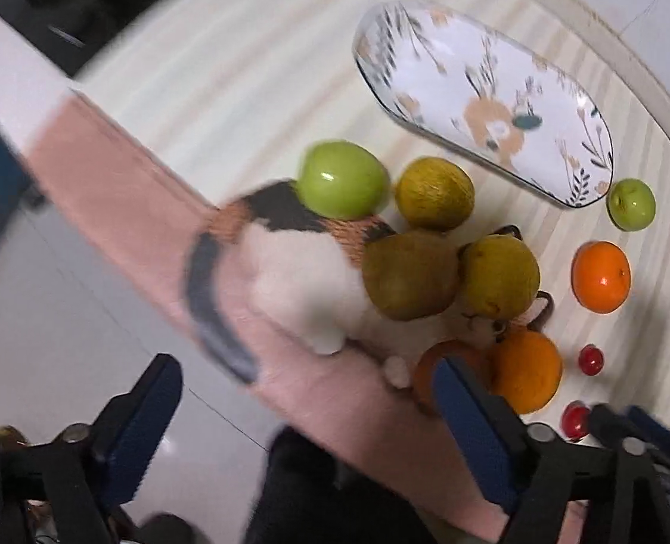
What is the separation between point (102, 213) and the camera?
27.3 cm

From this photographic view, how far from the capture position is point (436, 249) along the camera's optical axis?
23.6 centimetres

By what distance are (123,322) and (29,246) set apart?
19.68 inches

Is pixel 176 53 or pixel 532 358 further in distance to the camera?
pixel 176 53

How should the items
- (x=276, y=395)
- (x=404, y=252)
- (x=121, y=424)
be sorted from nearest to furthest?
1. (x=121, y=424)
2. (x=404, y=252)
3. (x=276, y=395)

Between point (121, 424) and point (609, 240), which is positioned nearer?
point (121, 424)

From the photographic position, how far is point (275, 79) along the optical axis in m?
0.302

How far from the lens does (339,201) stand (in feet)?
0.845

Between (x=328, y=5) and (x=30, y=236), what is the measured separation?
1279 millimetres

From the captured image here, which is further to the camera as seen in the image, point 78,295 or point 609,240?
point 78,295

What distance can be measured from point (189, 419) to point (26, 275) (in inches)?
30.86

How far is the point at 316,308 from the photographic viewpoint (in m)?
0.282

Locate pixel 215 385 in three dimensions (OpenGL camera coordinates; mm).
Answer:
(-345, -337, -999)

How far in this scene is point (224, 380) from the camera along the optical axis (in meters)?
1.003

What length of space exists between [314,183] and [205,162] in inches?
4.13

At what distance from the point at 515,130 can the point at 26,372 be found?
58.86 inches

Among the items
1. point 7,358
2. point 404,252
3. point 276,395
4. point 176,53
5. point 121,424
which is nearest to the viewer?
point 121,424

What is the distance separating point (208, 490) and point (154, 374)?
1.147 m

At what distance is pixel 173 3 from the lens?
30.2cm

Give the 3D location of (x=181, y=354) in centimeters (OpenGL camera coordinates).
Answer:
(-44.9, -24.8, -99.7)

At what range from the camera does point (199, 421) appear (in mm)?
981

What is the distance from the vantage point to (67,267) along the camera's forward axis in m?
0.984

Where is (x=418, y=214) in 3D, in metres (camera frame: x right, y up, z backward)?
(0.059, 0.040, -0.254)
